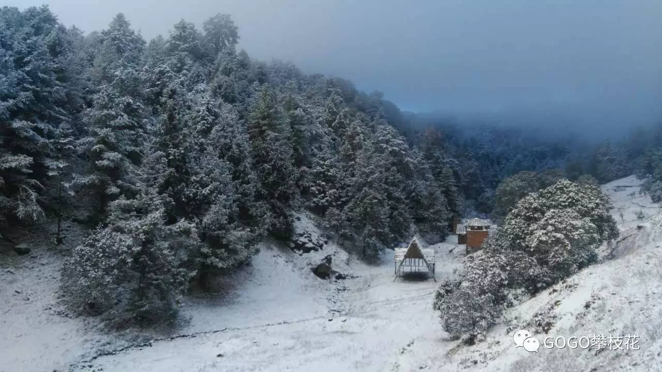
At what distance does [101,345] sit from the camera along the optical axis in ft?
76.3

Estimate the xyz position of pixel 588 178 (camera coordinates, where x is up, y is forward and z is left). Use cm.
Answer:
(119, 6391, -4236)

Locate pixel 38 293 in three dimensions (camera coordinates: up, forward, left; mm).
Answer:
(-7006, 25328, 19080)

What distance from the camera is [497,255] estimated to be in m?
26.0

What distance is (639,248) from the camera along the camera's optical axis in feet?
74.3

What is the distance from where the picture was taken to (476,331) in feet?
67.3

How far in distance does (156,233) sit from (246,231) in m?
8.78

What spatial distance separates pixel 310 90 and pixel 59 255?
5834 cm

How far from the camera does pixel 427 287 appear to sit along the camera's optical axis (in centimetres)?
4038

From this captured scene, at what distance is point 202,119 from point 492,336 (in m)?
32.3

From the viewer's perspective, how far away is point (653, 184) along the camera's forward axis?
73.4 metres

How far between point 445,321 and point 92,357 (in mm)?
20436

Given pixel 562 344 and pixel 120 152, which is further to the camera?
pixel 120 152

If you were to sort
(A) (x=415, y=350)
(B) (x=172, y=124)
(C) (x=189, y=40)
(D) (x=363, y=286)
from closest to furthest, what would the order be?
(A) (x=415, y=350) → (B) (x=172, y=124) → (D) (x=363, y=286) → (C) (x=189, y=40)

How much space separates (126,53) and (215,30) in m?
28.1

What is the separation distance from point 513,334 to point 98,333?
944 inches

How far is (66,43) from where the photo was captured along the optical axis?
43375mm

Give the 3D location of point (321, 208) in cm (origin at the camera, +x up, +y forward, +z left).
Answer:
(-302, 5278, 123)

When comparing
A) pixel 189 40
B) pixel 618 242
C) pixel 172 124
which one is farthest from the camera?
pixel 189 40

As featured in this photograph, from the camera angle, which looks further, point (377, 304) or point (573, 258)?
point (377, 304)

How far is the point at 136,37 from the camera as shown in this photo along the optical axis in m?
55.3

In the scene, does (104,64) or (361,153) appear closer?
(104,64)

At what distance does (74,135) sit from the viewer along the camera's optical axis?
111 feet
